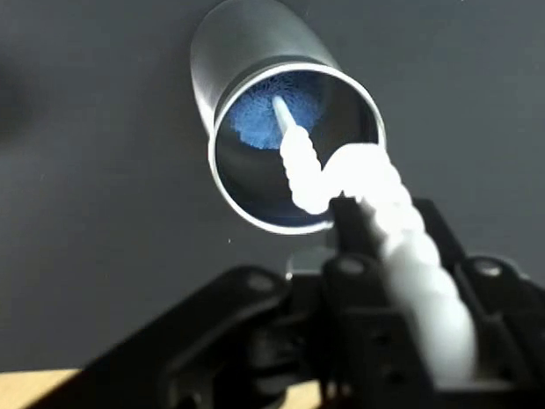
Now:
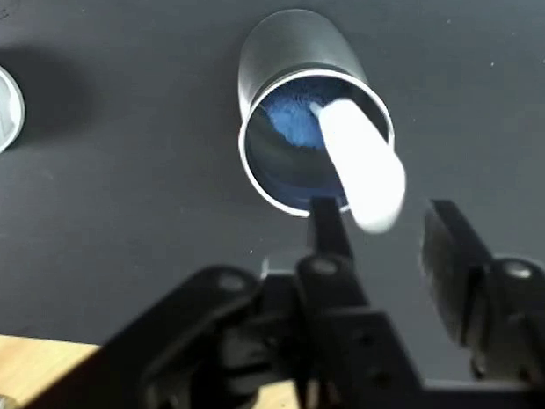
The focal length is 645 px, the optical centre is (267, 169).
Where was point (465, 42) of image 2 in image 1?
out of view
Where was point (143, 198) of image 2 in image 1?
[103, 200]
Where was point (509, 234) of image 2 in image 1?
[502, 183]
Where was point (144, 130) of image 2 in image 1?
[92, 124]
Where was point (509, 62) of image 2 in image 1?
out of view
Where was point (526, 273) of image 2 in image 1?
on the gripper
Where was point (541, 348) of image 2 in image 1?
on the gripper
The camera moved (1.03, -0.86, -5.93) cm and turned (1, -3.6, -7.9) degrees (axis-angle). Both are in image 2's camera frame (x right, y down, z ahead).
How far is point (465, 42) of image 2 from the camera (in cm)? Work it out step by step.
Match in image 1: out of view, so can't triangulate
Depth by eye ≈ 57.1 cm
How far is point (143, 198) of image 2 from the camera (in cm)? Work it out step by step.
Match in image 1: (103, 200)
Lens distortion: small
Without the rotation = (103, 200) rotated by (-1, 3.6, 7.9) degrees = (142, 191)
Shift in y = 191 - 198 = -7 px, too small to triangulate
Depth by eye ≈ 61.9 cm
